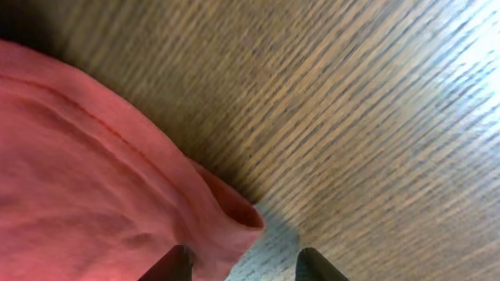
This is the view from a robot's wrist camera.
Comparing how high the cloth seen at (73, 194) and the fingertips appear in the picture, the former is higher.
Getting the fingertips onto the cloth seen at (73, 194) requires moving 0.052 m to the left, 0.017 m up and 0.010 m forward.
